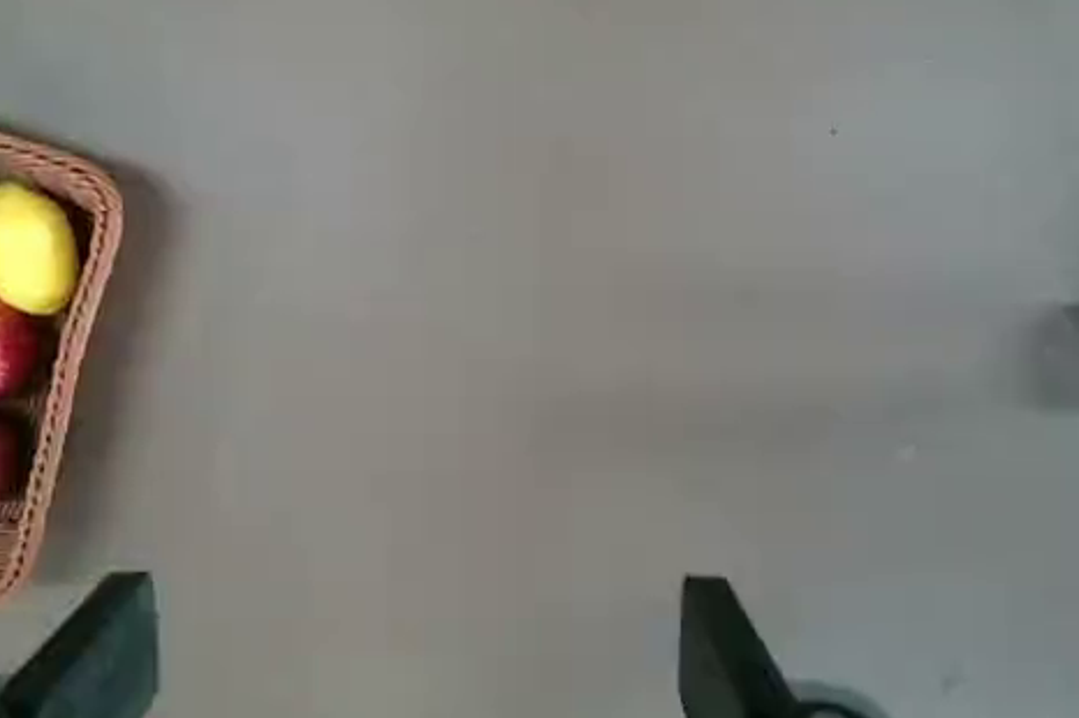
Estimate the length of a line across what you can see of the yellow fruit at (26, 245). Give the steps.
Actual span ≈ 7.8 cm
Edge pixels: (26, 188), (26, 311)
Apparent span = 311 - 188 = 123 px
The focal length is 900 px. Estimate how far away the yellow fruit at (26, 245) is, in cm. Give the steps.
Distance = focal length × actual span / apparent span = 900 × 7.8 / 123 = 57.1 cm
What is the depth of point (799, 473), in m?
0.627
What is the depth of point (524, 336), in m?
0.620
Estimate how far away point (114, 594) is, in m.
0.130
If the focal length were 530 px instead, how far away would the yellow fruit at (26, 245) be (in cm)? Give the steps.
Distance = focal length × actual span / apparent span = 530 × 7.8 / 123 = 33.6 cm
